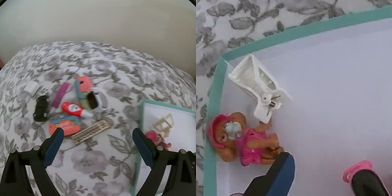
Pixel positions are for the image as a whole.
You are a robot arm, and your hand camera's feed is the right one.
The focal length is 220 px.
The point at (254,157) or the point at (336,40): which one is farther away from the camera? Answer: the point at (336,40)
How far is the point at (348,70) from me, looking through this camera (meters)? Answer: 0.202 meters
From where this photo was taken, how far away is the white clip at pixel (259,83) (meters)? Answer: 0.183 meters
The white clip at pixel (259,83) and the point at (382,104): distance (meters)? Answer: 0.106 meters
